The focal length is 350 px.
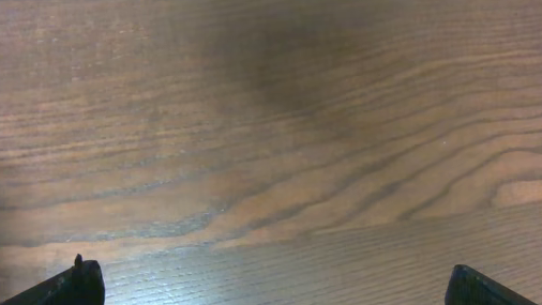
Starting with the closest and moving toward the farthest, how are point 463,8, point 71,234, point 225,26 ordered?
1. point 71,234
2. point 225,26
3. point 463,8

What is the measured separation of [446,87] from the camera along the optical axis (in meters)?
0.277

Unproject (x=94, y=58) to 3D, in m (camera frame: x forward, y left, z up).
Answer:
(0.255, 0.128, 0.068)

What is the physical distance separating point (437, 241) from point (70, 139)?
28.2 centimetres

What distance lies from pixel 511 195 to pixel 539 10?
0.160 metres

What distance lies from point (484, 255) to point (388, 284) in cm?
8.2

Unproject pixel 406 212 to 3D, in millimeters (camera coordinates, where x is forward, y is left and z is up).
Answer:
(263, -104, -46)

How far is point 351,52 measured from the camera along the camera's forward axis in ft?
0.897

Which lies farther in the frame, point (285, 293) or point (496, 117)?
point (496, 117)

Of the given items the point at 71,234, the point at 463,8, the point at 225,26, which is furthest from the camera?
the point at 463,8

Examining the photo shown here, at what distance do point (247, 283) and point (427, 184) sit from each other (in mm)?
156

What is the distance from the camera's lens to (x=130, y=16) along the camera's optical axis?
10.26 inches

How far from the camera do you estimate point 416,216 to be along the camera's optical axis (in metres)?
0.264

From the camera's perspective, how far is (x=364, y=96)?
270 millimetres

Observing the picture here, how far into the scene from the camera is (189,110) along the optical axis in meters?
0.257

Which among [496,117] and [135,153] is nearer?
[135,153]

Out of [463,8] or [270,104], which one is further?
[463,8]

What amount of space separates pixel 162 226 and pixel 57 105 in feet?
0.375

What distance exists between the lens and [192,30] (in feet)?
0.866

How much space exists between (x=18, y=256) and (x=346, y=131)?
0.816 feet

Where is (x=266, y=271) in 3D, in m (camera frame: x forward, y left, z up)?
(0.249, 0.003, -0.086)

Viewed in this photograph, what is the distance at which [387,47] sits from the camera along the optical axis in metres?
0.277

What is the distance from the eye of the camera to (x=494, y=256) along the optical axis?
0.872 ft
